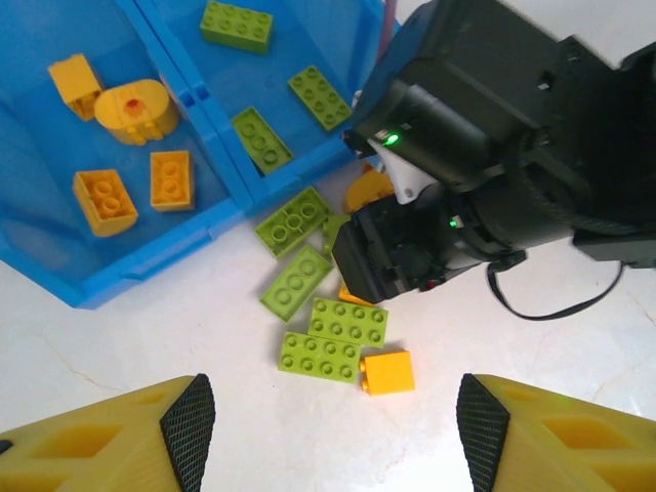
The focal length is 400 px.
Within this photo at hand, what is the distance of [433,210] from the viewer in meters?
0.233

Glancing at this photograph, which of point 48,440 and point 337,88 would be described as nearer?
point 48,440

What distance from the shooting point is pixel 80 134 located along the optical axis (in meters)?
0.369

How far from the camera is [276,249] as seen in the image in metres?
0.347

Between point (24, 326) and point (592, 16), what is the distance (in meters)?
0.641

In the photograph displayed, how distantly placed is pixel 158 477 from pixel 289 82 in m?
0.371

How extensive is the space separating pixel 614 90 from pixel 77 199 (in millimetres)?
392

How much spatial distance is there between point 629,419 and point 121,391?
35.5 cm

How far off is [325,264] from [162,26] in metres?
0.217

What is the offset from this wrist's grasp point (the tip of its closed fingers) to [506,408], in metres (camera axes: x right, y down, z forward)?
(0.030, -0.006, -0.022)

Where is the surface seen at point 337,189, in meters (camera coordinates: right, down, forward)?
(0.009, -0.052, 0.375)

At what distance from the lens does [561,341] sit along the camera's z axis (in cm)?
36.2

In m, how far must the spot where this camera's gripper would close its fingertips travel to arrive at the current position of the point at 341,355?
0.243

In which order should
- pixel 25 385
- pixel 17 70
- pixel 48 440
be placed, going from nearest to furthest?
pixel 48 440
pixel 25 385
pixel 17 70

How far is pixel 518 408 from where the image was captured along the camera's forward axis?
0.235 ft

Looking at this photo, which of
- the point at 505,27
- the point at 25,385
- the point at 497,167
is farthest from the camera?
the point at 25,385

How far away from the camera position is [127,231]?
35.5cm

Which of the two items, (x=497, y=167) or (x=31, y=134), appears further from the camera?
(x=31, y=134)

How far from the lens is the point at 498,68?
0.140 m

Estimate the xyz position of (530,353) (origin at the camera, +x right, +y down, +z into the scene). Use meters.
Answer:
(0.181, 0.096, 0.358)

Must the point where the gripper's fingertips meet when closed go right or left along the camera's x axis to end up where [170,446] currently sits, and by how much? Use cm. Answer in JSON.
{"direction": "left", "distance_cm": 3.0}

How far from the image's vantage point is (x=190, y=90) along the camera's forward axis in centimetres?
26.7

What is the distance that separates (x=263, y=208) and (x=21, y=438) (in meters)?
0.281

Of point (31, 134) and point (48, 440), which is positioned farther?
point (31, 134)

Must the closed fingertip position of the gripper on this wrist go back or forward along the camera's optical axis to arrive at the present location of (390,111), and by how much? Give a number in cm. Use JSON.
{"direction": "forward", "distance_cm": 6.4}

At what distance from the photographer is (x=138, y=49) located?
15.26 inches

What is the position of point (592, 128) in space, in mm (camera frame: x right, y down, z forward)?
(100, -44, 150)
